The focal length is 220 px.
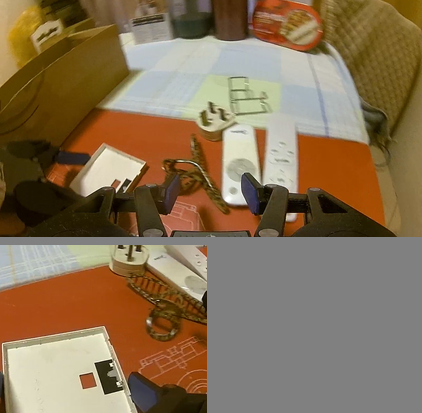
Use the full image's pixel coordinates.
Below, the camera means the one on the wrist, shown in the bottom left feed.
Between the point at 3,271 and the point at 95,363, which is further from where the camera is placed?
the point at 3,271

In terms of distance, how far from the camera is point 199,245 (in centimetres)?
32.1

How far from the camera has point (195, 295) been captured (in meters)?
0.219

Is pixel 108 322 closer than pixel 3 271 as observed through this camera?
Yes

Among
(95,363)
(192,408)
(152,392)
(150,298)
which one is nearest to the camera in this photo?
(192,408)

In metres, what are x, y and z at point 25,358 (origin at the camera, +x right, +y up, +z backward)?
(-0.060, -0.023, -0.162)

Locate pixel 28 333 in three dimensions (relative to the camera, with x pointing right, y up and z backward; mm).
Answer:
(-66, -4, -186)

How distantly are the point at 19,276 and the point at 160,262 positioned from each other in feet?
0.552

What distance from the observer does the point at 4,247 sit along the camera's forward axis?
269mm

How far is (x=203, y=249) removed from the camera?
31.7 centimetres

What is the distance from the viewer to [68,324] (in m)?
0.198

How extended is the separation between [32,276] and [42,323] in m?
0.069

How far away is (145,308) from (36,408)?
141mm

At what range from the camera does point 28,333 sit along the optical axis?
0.187 m

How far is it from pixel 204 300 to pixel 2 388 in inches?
6.56

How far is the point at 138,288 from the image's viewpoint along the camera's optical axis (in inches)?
9.10

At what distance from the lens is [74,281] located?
0.235m
